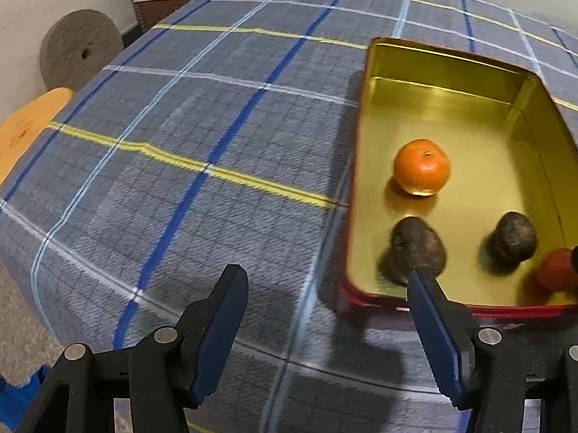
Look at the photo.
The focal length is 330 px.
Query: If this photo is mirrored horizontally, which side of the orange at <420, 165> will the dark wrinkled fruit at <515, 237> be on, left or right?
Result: Left
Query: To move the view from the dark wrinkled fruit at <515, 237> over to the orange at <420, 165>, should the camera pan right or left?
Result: Left
